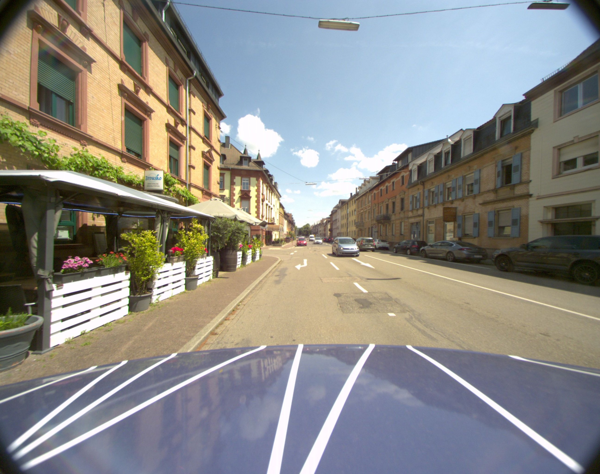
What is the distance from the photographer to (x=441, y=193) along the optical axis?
20.4 meters

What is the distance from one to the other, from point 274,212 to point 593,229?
42.2 metres

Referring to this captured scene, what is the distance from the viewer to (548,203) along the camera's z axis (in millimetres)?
11418

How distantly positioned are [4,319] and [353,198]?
57.0 meters

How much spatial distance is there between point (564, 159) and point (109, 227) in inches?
811

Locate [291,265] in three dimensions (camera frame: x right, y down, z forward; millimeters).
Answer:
(-602, 1621, 12937)

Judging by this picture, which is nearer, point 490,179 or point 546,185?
point 546,185

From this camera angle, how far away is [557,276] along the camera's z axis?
7736 millimetres

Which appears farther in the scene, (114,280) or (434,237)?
(434,237)

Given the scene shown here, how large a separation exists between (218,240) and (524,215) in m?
17.2

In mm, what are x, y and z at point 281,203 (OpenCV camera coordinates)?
(-5287, -9553, 56600)

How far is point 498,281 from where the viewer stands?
799cm

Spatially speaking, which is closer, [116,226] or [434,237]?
[116,226]

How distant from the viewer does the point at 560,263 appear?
7553 millimetres

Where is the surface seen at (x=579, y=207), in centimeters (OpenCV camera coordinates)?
(1350, -156, 1021)

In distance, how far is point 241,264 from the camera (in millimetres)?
10995

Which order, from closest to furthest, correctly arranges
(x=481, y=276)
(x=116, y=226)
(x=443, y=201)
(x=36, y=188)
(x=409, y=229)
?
(x=36, y=188)
(x=116, y=226)
(x=481, y=276)
(x=443, y=201)
(x=409, y=229)

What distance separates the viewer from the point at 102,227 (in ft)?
22.0

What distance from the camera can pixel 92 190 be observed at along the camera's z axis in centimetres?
400

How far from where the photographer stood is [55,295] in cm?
277

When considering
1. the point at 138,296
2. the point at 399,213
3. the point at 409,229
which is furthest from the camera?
the point at 399,213

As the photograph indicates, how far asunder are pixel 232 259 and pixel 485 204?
59.0ft

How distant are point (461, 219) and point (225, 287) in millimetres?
19654
